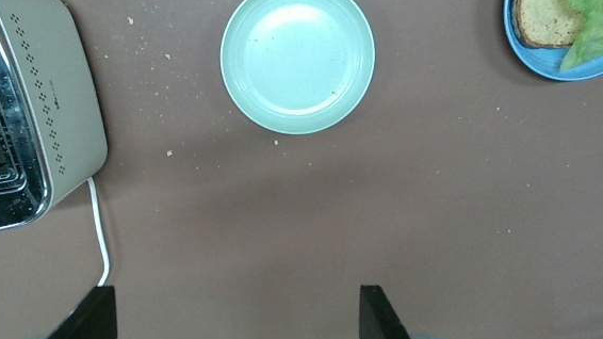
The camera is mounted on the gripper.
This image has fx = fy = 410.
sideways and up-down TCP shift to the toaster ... left by 23 centimetres; up by 4 centimetres
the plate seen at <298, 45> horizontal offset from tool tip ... right by 5 centimetres
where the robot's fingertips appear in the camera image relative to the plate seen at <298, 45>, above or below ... below
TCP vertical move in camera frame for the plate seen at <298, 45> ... up
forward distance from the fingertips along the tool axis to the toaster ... 23 centimetres
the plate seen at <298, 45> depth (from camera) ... 54 centimetres
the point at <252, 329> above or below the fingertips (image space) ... below
